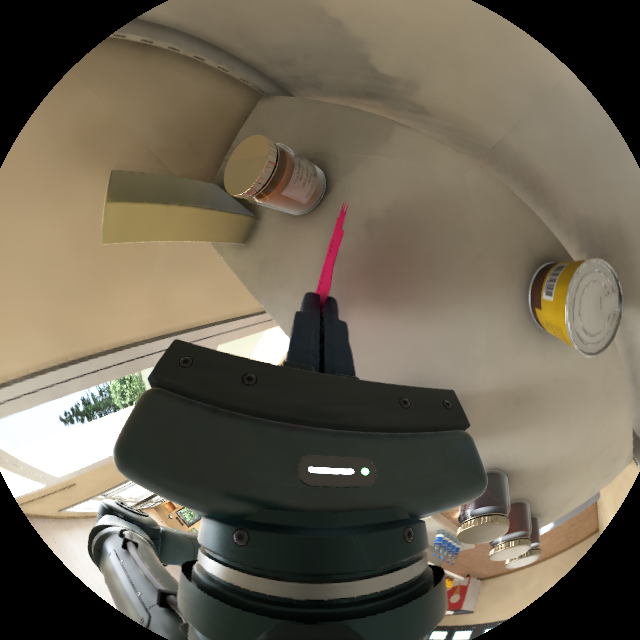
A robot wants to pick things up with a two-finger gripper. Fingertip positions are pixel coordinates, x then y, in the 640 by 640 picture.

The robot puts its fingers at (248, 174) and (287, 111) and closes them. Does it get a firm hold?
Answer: No

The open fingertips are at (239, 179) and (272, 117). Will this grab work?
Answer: No

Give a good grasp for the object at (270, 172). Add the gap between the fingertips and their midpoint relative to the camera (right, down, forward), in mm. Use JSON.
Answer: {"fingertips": [[248, 208], [285, 138]], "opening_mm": 89, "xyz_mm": [-58, -156, 184]}

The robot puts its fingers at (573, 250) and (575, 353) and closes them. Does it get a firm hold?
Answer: Yes

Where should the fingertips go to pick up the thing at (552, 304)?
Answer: [[566, 355], [580, 247]]

